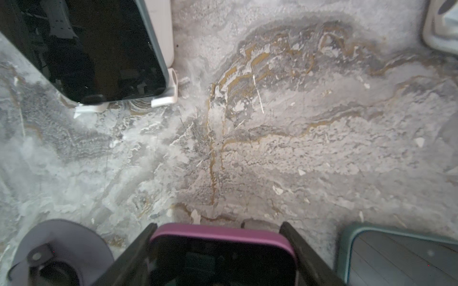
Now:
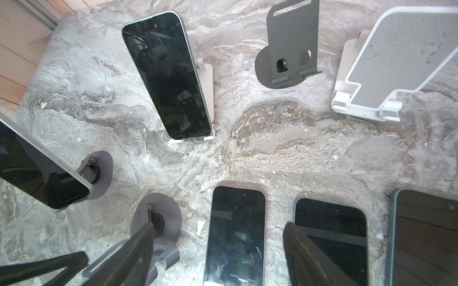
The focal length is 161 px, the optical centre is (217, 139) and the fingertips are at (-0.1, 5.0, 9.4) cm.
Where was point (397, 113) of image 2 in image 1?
out of view
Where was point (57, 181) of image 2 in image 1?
out of view
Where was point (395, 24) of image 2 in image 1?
out of view
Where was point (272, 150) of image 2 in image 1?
[298, 128]
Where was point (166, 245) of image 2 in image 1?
out of view
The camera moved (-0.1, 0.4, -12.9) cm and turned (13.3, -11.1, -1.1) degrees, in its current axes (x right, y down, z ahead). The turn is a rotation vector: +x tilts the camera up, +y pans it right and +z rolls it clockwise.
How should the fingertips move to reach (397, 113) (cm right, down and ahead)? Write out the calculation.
In image 1: out of view, so can't triangulate
Depth ≈ 18.5 cm
Right of the camera = (x − centre x) × depth ÷ focal length = (397 − 217) × 18.5 ÷ 161 = 20.7 cm
Down from the camera = (y − centre y) × depth ÷ focal length = (113 − 139) × 18.5 ÷ 161 = -3.0 cm
From the fingertips = (right, down, depth) − fingertips = (20.7, -3.0, 18.5) − (-0.1, 5.0, 9.4) = (20.8, -8.0, 9.1) cm
If I closed now, would that point be between the fingertips? no
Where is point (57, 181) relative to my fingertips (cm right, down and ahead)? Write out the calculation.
In image 1: out of view, so can't triangulate
Depth ≈ 21.9 cm
Right of the camera ≈ -21.9 cm
Down from the camera ≈ 5.5 cm
From the fingertips = (right, down, depth) − fingertips = (-21.9, 5.5, 21.9) − (-0.1, 5.0, 9.4) = (-21.8, 0.5, 12.5) cm
If I closed now, would that point be between the fingertips? no
